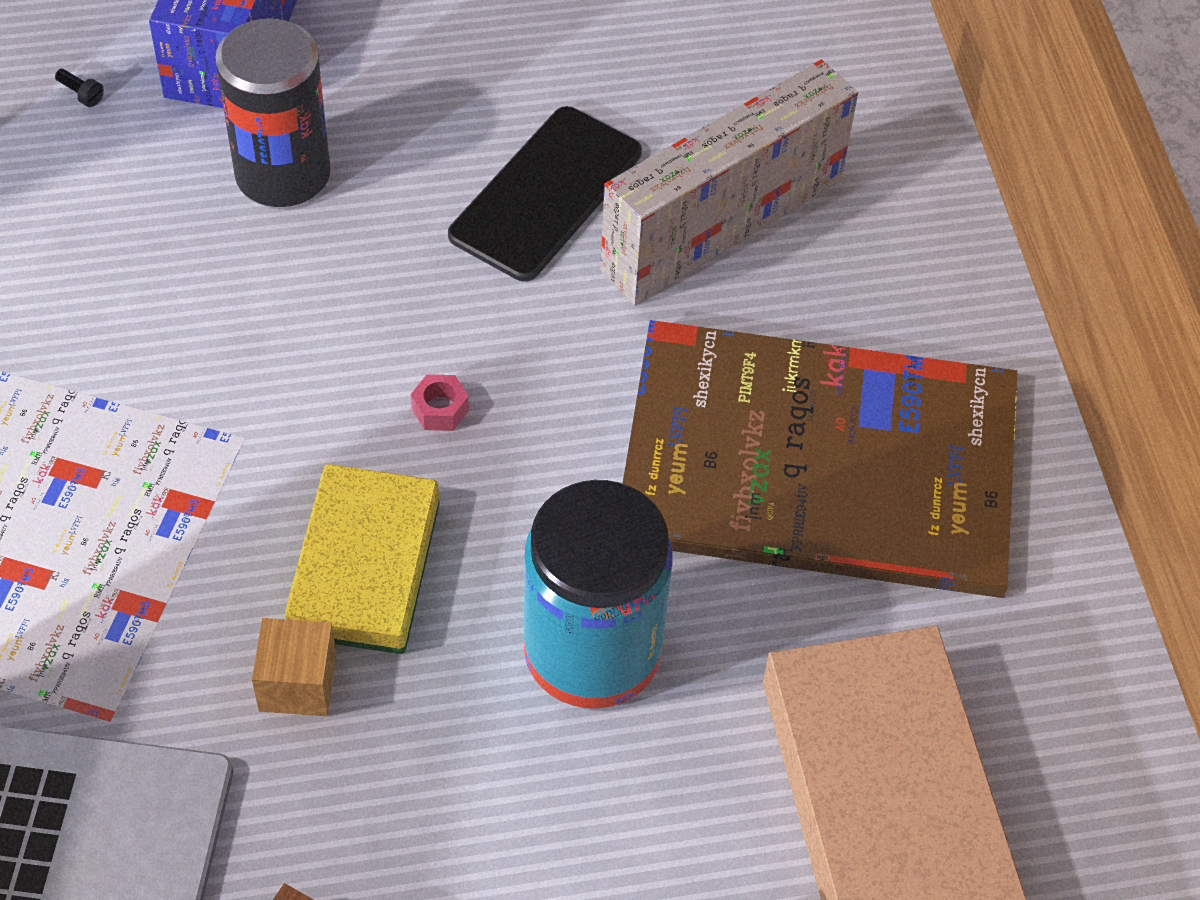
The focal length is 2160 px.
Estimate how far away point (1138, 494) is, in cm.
132.5
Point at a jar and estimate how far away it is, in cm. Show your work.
Location: (596, 593)
Edges: (524, 590), (667, 597)
Span in the image = sqrt((667 - 524)**2 + (597 - 590)**2) = 143 px
True span ~ 8.0 cm
Depth = focal length * true span / span in the image = 2160 * 8.0 / 143 = 120.8 cm
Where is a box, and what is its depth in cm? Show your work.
Location: (726, 181)
Edges: (601, 255), (856, 101)
Span in the image = sqrt((856 - 601)**2 + (255 - 101)**2) = 298 px
True span ~ 20.0 cm
Depth = focal length * true span / span in the image = 2160 * 20.0 / 298 = 145.0 cm
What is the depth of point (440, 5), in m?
1.59
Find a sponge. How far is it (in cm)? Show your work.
Location: (365, 556)
Edges: (303, 543), (423, 570)
Span in the image = sqrt((423 - 303)**2 + (570 - 543)**2) = 123 px
True span ~ 7.5 cm
Depth = focal length * true span / span in the image = 2160 * 7.5 / 123 = 131.7 cm
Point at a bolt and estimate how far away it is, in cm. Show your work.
Location: (84, 89)
Edges: (55, 75), (101, 98)
Span in the image = sqrt((101 - 55)**2 + (98 - 75)**2) = 51 px
True span ~ 3.8 cm
Depth = focal length * true span / span in the image = 2160 * 3.8 / 51 = 160.9 cm
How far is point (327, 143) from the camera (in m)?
1.47
